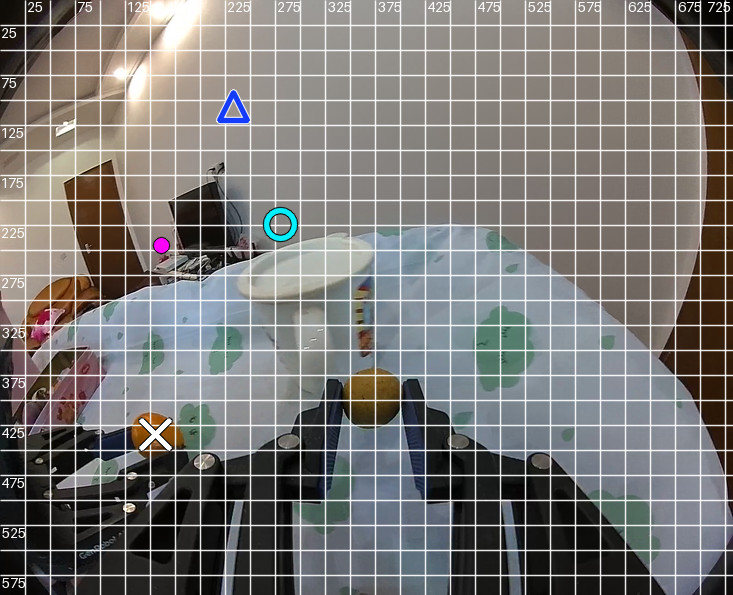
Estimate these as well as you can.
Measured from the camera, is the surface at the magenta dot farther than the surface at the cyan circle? yes
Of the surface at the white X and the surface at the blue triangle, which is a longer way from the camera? the surface at the blue triangle
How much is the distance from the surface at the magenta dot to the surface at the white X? roughly 3385 mm
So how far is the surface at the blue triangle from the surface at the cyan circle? roughly 844 mm
